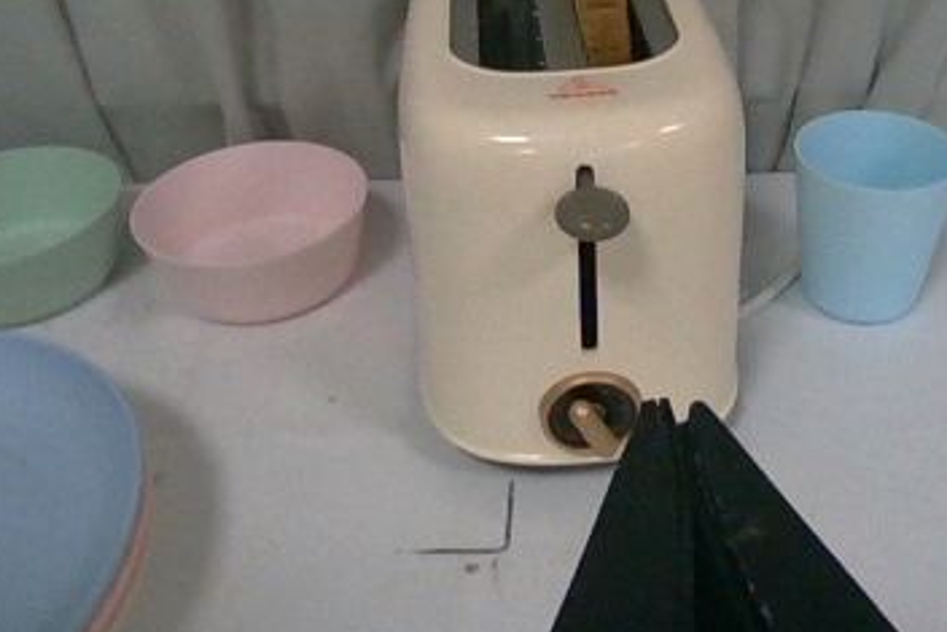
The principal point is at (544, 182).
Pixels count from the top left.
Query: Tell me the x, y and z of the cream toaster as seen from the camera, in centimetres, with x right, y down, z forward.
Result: (1.1, 0.2, 35.2)
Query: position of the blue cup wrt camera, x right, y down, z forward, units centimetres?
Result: (14.4, 3.0, 48.5)
